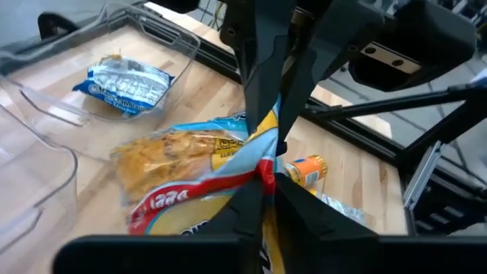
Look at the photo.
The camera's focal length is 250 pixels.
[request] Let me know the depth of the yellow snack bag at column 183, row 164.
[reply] Somewhere near 12.0 centimetres.
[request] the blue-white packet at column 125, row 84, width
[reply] Roughly 12.5 centimetres.
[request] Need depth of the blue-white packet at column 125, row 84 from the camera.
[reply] Close to 40.0 centimetres.
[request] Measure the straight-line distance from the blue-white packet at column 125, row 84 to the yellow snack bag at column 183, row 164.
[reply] Around 34.1 centimetres, point to point.
